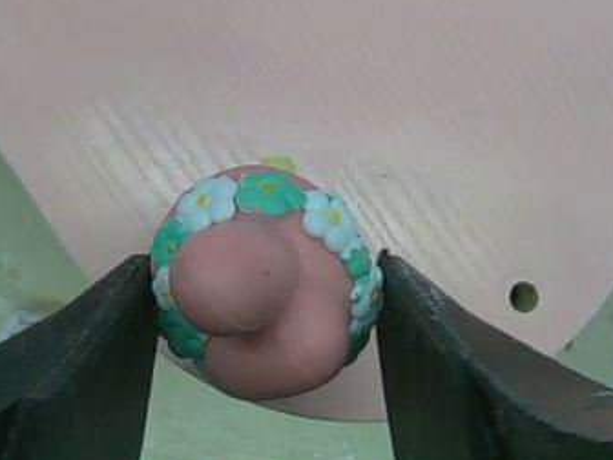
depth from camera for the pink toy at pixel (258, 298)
12.2 centimetres
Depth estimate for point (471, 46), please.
19.8 centimetres
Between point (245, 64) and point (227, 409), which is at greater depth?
Point (227, 409)
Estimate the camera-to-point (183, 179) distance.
17.8 centimetres
